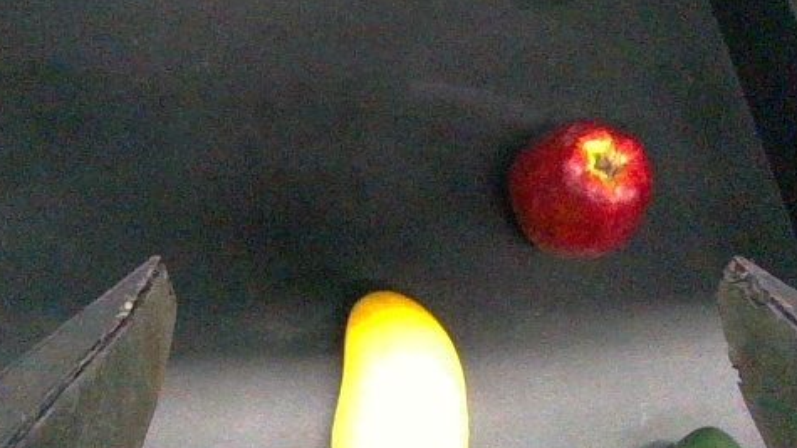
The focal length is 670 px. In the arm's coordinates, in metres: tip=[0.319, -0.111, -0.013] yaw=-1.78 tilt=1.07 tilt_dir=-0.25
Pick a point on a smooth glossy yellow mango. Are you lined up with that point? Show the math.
Smooth glossy yellow mango: at (400, 410)
Spot straight below the gripper: (352, 438)
Gap right in the image ≈ 0.020 m
Gap up in the image ≈ 0.012 m
Image right, in the arm's axes = (cos(yaw), sin(yaw)) = (cos(-1.78), sin(-1.78)) = (-0.208, -0.978)
Image up, in the arm's axes = (-sin(yaw), cos(yaw)) = (0.978, -0.208)
Move = gap right × image right + gap up × image up = 0.020 × (-0.208, -0.978) + 0.012 × (0.978, -0.208) = (0.008, -0.022) m
Goal = tip + move = (0.319, -0.111) + (0.008, -0.022) = (0.327, -0.133) m
Distance to move = √(0.008² + (-0.022)²) = 0.023 m
Lined up (within 0.02 m)? 0.023 ≥ 0.02, so no
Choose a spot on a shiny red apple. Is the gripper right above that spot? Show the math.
Shiny red apple: at (581, 190)
Spot straight below the gripper: (352, 438)
Gap right in the image ≈ 0.108 m
Gap up in the image ≈ 0.113 m
Image right, in the arm's axes = (cos(yaw), sin(yaw)) = (cos(-1.78), sin(-1.78)) = (-0.208, -0.978)
Image up, in the arm's axes = (-sin(yaw), cos(yaw)) = (0.978, -0.208)
Move = gap right × image right + gap up × image up = 0.108 × (-0.208, -0.978) + 0.113 × (0.978, -0.208) = (0.088, -0.129) m
Goal = tip + move = (0.319, -0.111) + (0.088, -0.129) = (0.407, -0.240) m
Distance to move = √(0.088² + (-0.129)²) = 0.156 m
Lined up (within 0.02 m)? 0.156 ≥ 0.02, so no
